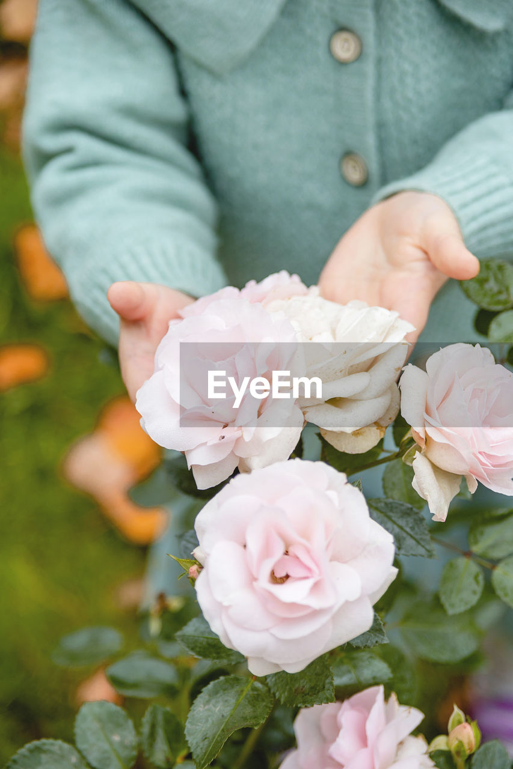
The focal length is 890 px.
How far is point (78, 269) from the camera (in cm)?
58.5
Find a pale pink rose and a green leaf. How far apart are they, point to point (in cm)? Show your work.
Pale pink rose: pixel (290, 563), depth ≈ 31.7 cm
Green leaf: pixel (438, 634), depth ≈ 44.2 cm
Offset across the image ≈ 9.9 cm
Depth offset = 44.2 - 31.7 = 12.5 cm
Straight-line distance = √(offset across the image² + depth offset²) = √(9.9² + 12.5²) = 15.9 cm
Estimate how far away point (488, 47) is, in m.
0.54
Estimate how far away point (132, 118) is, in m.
0.62
